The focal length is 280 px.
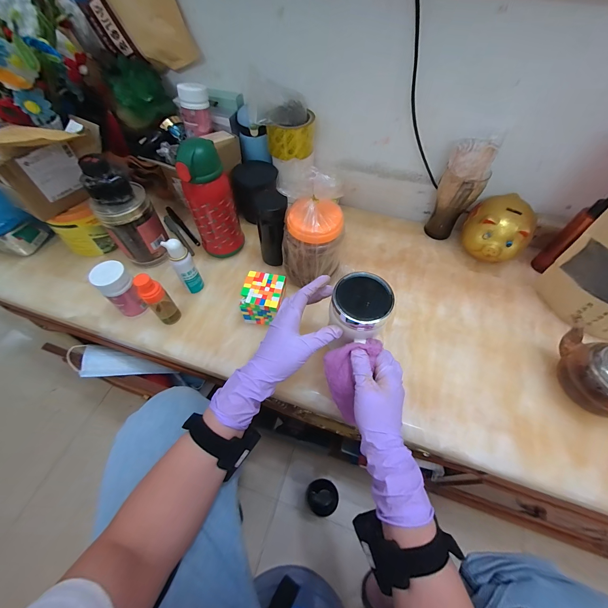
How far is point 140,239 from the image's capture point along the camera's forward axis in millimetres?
512

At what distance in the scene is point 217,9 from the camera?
0.467m

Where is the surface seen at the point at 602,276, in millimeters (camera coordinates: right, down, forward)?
(442, -41, 419)

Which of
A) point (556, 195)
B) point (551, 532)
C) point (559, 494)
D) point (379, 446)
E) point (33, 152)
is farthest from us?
point (551, 532)

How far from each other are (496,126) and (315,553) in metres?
0.981

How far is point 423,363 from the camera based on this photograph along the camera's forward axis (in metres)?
0.444

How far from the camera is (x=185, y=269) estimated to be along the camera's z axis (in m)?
0.473

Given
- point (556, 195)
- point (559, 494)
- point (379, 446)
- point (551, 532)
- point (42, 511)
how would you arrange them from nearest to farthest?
point (379, 446)
point (559, 494)
point (556, 195)
point (551, 532)
point (42, 511)

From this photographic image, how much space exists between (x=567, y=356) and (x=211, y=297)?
0.572 metres

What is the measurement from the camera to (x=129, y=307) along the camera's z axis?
0.474 m

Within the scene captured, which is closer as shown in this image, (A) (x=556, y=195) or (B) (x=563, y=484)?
(B) (x=563, y=484)

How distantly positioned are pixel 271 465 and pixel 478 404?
558 mm

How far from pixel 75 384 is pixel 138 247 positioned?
0.658m

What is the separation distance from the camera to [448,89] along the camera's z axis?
0.446 metres

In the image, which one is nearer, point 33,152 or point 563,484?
point 563,484

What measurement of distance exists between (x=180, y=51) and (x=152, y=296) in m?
0.456

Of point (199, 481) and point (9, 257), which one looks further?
point (9, 257)

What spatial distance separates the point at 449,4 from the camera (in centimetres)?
37.5

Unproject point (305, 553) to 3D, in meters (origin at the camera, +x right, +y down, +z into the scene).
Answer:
(0.004, 0.609, 0.690)

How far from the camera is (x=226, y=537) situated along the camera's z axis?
0.378m

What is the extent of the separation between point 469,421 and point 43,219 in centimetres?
76.5

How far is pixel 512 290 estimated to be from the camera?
1.738ft

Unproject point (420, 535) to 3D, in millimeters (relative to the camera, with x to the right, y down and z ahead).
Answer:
(111, 220, 270)
